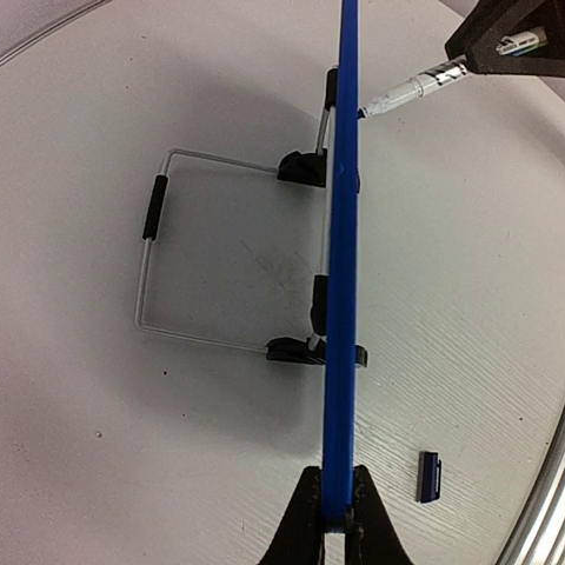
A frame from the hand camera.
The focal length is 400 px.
Which ways, and how much each, should the gripper shift so its fingertips land on the cap, in millimeters? No need to be exact. 72 to the right, 179 down and 126 forward
